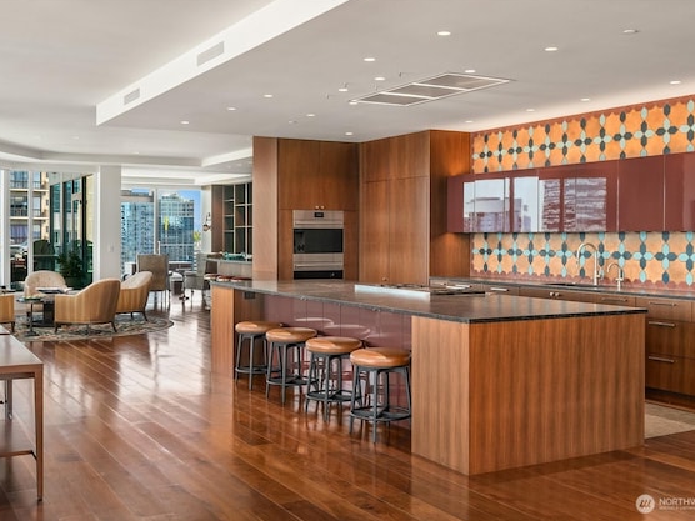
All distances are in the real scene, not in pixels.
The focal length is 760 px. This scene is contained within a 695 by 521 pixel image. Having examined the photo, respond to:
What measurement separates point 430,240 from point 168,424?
15.1 ft

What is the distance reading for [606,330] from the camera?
16.0 ft

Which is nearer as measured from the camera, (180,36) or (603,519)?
(603,519)

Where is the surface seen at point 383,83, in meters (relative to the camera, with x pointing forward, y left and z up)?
(6.44, -0.30, 1.50)

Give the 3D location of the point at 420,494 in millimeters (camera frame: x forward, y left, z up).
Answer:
(4005, -383, -1227)

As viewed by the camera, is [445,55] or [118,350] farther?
[118,350]

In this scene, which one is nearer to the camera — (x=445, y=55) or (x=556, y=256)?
(x=445, y=55)

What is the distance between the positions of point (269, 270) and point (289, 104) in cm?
291

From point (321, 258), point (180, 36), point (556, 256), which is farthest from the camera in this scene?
point (321, 258)

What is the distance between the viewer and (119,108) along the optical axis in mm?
8010

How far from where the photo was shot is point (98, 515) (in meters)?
3.62

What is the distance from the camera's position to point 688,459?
4.72 metres

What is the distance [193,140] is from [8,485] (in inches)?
343

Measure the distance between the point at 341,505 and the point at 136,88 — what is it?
510 centimetres

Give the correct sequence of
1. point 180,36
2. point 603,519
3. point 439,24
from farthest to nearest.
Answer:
1. point 180,36
2. point 439,24
3. point 603,519

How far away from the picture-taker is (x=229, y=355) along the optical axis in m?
7.40

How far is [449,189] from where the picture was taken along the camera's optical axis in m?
9.22

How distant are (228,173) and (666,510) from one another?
45.1 ft

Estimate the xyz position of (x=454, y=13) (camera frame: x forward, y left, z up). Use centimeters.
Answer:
(444, -62, 144)

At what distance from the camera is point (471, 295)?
6015 millimetres

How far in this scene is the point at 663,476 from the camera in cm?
435

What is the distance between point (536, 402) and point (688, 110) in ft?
12.4

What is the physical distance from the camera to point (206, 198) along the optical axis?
19865mm
